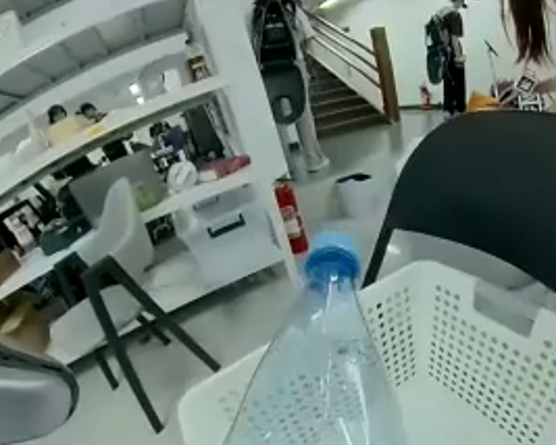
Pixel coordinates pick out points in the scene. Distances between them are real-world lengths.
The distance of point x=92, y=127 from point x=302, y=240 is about 1.23 meters.
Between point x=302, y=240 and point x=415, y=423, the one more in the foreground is point x=415, y=423.
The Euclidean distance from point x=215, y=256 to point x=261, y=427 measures 1.45 meters.
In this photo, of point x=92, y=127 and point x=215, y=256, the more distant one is point x=215, y=256.
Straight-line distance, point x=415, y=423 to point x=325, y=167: 3.02 meters.
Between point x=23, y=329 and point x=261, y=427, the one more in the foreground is point x=261, y=427.
